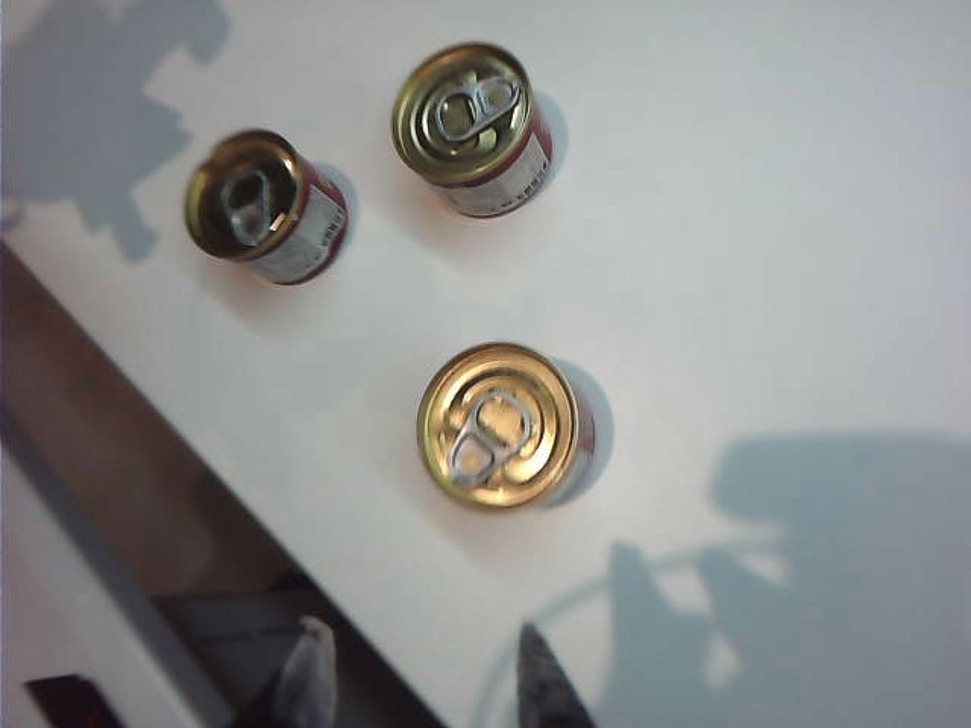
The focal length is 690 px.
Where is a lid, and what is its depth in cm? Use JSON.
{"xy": [496, 413], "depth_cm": 22.7}
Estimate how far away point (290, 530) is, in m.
0.280
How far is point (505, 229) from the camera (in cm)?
27.9
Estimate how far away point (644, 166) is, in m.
0.267
